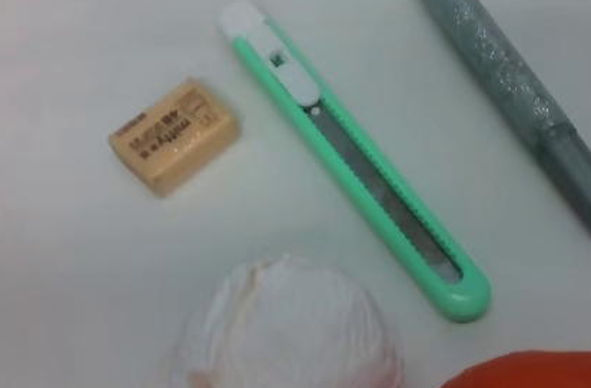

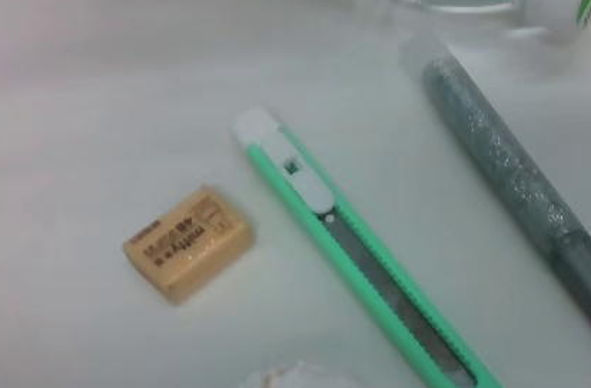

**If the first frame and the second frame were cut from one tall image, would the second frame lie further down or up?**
up

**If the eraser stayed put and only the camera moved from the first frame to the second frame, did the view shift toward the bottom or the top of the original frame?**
the top

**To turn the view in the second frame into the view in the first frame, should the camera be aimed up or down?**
down

